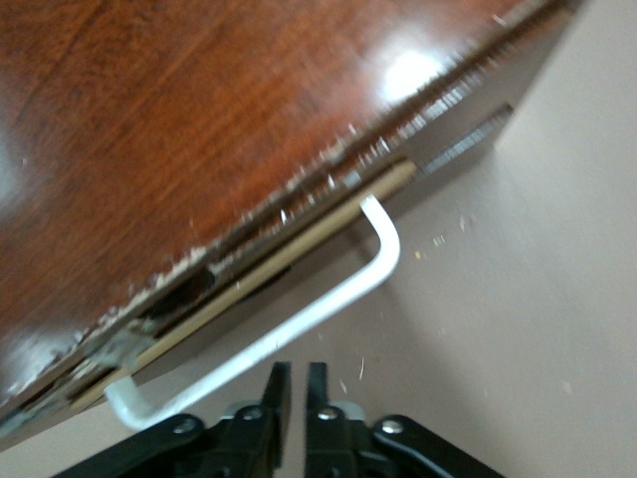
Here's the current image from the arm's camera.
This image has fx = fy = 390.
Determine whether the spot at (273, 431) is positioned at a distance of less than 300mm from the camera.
yes
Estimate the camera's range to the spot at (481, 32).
Its depth is about 102mm.
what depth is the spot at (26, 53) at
Roughly 141mm from the viewpoint.
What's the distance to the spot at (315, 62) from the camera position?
Depth: 113mm.
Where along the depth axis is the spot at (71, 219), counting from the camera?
Depth: 136mm.
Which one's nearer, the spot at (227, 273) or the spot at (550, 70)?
Going with the spot at (227, 273).
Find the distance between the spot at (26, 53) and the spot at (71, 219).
It comes to 65mm.
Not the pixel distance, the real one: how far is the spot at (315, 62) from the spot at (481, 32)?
Roughly 46mm in a straight line.
